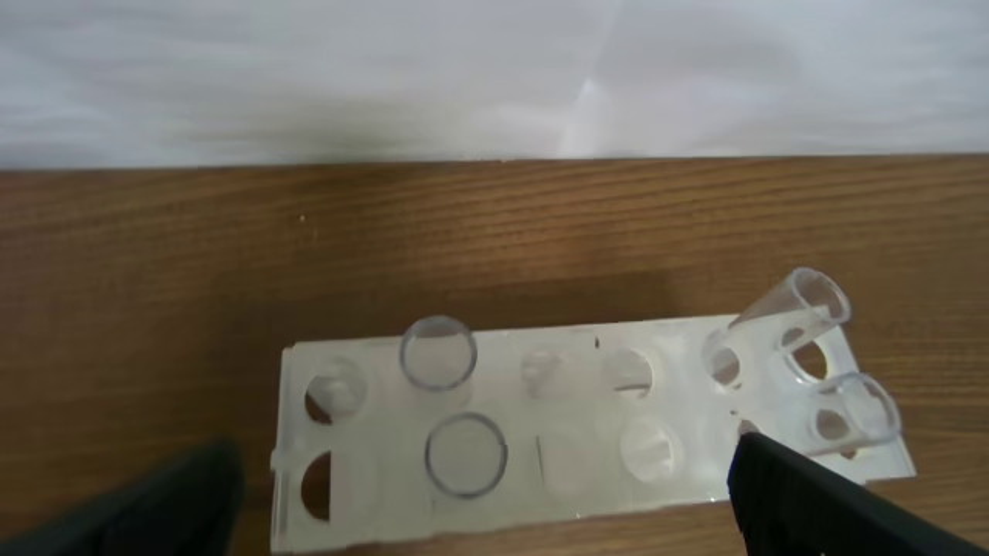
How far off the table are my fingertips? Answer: 13.4 cm
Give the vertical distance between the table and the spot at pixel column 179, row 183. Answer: 0.0 cm
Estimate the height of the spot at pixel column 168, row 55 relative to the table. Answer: 7.2 cm
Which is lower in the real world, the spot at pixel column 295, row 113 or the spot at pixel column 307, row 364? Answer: the spot at pixel column 295, row 113
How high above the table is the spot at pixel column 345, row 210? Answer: 0.0 cm
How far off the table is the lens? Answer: 23.6 cm
